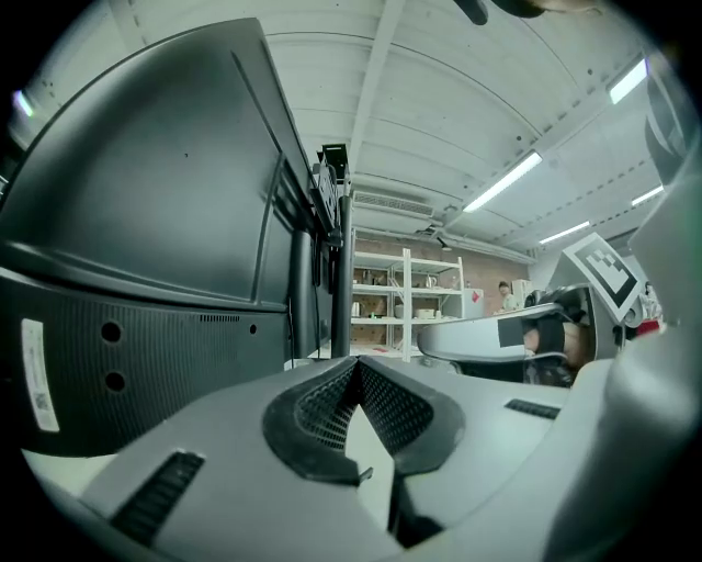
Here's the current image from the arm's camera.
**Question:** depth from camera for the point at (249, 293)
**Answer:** ~20.7 cm

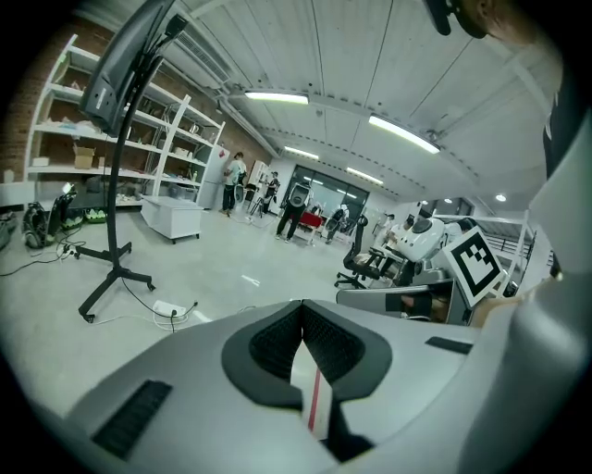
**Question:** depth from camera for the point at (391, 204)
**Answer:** ~488.5 cm

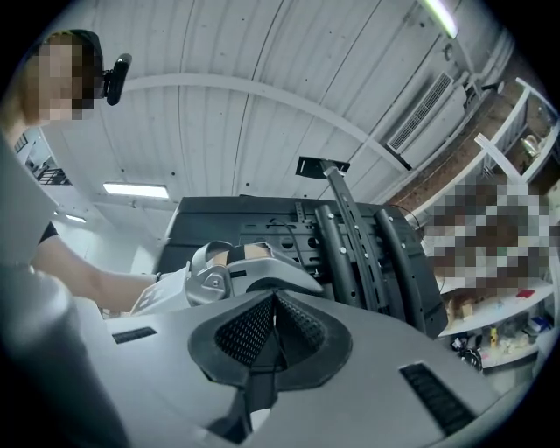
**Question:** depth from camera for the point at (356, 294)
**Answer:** ~21.3 cm

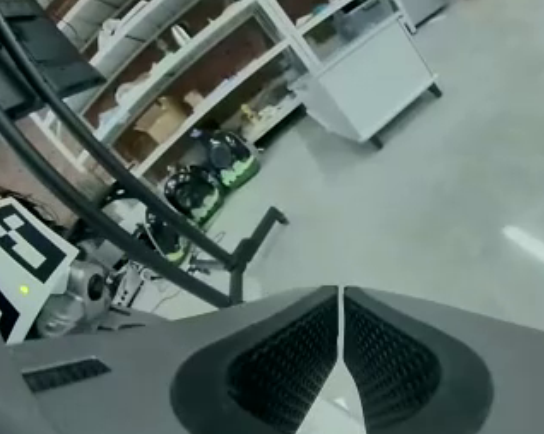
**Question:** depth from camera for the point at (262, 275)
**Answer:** ~106.9 cm

